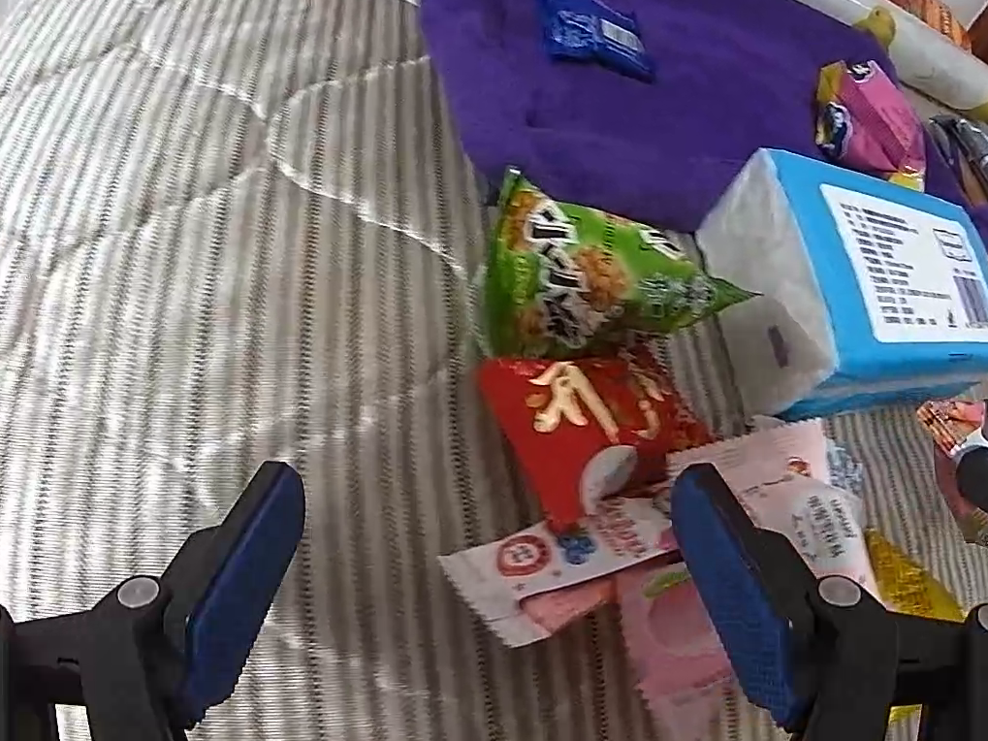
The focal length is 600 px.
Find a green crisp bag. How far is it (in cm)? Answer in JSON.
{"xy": [576, 273], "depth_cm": 16.5}
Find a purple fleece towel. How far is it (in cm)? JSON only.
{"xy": [653, 108], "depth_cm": 27.4}
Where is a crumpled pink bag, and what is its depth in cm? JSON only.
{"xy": [867, 117], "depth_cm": 26.6}
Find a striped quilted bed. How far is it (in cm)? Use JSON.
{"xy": [129, 243], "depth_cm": 17.6}
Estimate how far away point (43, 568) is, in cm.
12.1
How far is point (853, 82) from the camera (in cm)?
27.4
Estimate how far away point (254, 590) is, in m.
0.080
